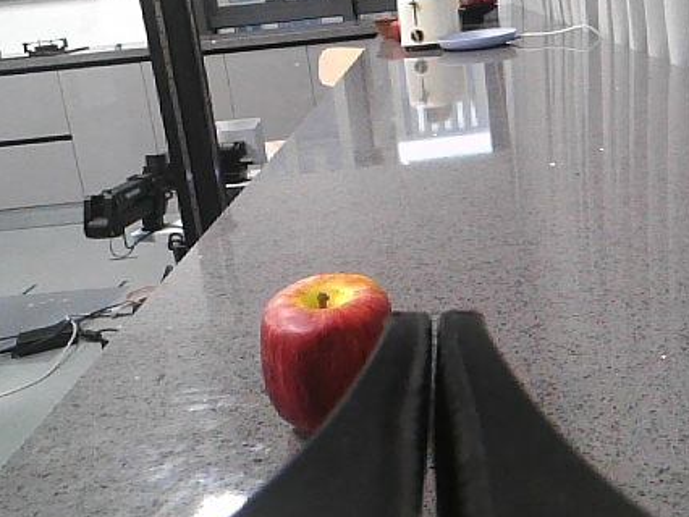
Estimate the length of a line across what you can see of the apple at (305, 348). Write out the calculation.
True span ≈ 7.0 cm
Edge pixels: (270, 398), (358, 274)
Span in the image = √((358 - 270)² + (398 - 274)²) = 152 px
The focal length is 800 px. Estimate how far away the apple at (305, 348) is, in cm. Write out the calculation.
Distance = focal length · true span / span in the image = 800 · 7.0 / 152 = 36.8 cm
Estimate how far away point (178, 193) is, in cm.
218.6
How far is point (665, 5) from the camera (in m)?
1.473
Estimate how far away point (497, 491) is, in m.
0.075
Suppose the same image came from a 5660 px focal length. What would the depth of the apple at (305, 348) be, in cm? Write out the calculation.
Distance = focal length · true span / span in the image = 5660 · 7.0 / 152 = 260.7 cm
